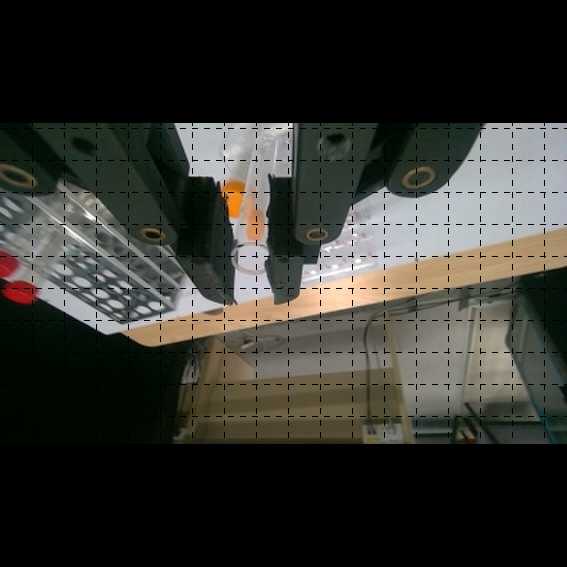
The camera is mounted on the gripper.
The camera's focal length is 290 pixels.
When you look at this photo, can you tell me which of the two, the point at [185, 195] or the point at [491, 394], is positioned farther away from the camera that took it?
The point at [491, 394]
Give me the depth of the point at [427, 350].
200.7 cm
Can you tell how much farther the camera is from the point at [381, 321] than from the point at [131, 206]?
165.5 cm
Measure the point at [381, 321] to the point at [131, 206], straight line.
178.1 cm
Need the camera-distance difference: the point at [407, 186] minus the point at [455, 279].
-36.0 cm
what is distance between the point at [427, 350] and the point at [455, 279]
181.5 cm
